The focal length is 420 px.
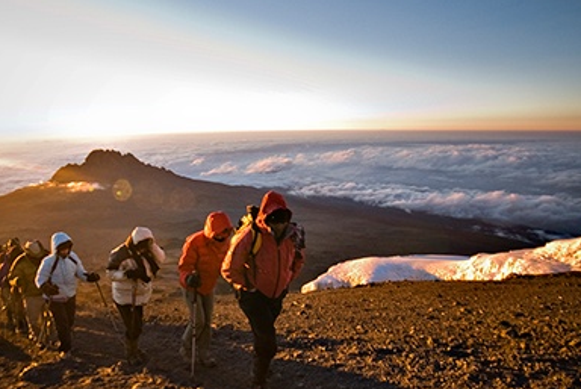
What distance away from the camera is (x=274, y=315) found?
4.76 meters

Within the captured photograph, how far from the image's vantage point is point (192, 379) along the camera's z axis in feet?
18.1

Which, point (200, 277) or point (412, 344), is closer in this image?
point (200, 277)

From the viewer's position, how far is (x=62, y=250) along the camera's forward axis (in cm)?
614

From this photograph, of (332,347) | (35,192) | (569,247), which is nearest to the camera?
(332,347)

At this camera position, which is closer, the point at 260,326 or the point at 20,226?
the point at 260,326

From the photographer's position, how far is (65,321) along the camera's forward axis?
20.6ft

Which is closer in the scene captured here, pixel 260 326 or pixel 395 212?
pixel 260 326

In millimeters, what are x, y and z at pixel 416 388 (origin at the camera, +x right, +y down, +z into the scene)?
(1476, 2372, 5292)

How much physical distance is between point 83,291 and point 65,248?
8754mm

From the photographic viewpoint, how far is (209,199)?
5437cm

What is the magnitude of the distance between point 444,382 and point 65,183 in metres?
55.9

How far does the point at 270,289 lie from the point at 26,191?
5633 centimetres

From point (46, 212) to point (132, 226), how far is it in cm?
1081

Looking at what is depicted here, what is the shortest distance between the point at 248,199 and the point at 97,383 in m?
54.6

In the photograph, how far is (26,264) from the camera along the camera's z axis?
7.38m

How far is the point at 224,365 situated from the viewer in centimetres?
603

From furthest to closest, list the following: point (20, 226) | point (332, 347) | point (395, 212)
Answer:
point (395, 212)
point (20, 226)
point (332, 347)

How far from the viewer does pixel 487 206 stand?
80.7m

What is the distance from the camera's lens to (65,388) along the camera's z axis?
5235 millimetres

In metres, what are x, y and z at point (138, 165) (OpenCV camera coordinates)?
(-22.15, -3.94, 57.80)

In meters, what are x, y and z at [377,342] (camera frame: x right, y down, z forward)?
(1.31, 2.38, 6.86)

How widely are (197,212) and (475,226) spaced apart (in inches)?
1544
